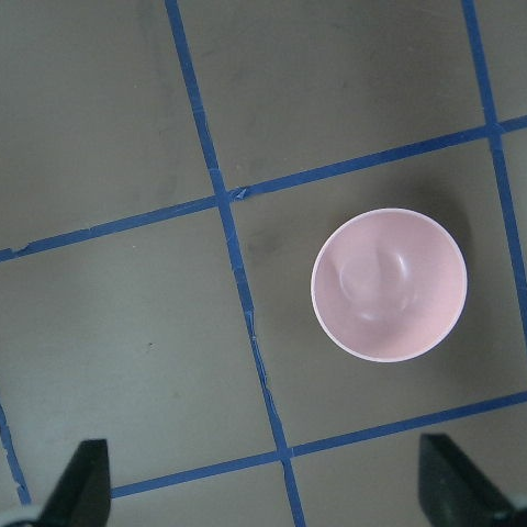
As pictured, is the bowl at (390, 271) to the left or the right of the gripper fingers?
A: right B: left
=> A
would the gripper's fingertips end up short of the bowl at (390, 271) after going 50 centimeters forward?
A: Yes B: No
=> B
